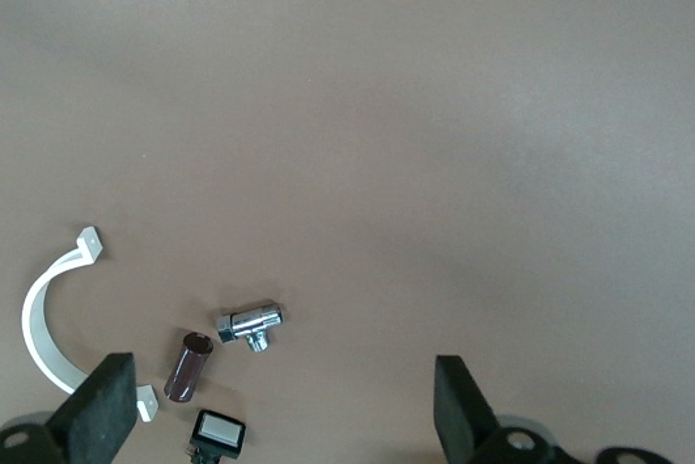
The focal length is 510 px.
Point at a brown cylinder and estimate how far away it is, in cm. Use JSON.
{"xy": [198, 346], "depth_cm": 47.1}
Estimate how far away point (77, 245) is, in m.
0.43
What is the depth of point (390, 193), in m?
0.44
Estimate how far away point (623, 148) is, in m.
0.43
